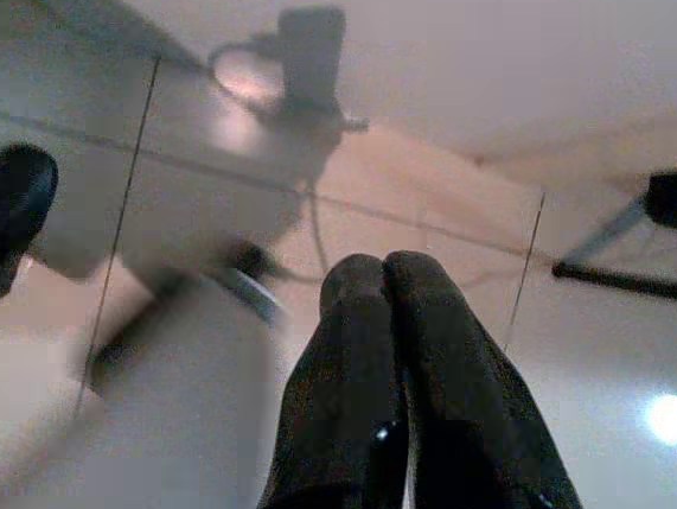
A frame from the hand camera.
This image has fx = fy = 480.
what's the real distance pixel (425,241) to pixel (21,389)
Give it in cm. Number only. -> 54.5
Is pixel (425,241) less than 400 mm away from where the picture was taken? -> No
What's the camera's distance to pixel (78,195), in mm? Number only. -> 585
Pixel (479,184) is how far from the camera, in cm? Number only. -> 72.4
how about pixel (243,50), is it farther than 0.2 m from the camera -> Yes
